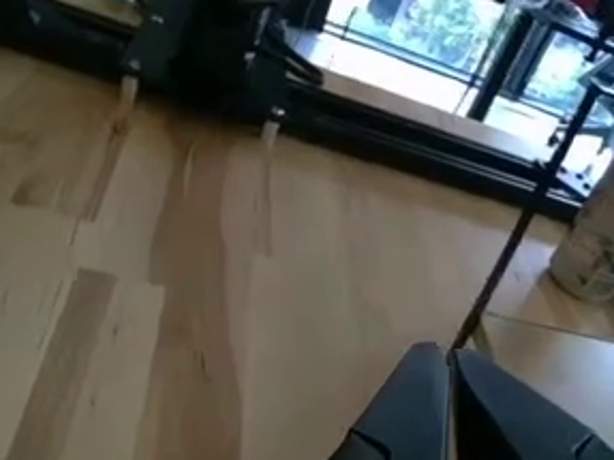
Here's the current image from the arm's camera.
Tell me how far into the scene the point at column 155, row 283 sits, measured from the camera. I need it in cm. 37.5 centimetres
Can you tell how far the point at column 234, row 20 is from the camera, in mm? 520 millimetres
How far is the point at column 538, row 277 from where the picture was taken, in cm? 52.6 centimetres
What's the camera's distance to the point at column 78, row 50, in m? 0.537 metres
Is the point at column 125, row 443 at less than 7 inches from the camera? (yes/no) no
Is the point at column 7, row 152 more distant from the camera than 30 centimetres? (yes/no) yes
